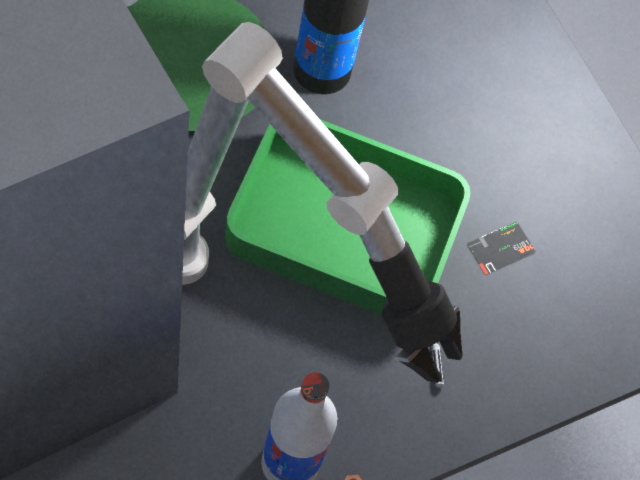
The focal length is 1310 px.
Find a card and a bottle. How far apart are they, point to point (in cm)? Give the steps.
Card: pixel (501, 248), depth ≈ 186.5 cm
Bottle: pixel (300, 431), depth ≈ 149.3 cm
Difference across the image ≈ 35.0 cm
Depth difference = 186.5 − 149.3 = 37.2 cm
Distance = √(difference across the image² + depth difference²) = √(35.0² + 37.2²) = 51.1 cm
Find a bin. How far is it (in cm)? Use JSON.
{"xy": [313, 244], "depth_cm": 183.2}
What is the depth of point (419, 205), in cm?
187.8
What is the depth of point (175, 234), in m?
1.28
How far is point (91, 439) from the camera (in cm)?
167.9
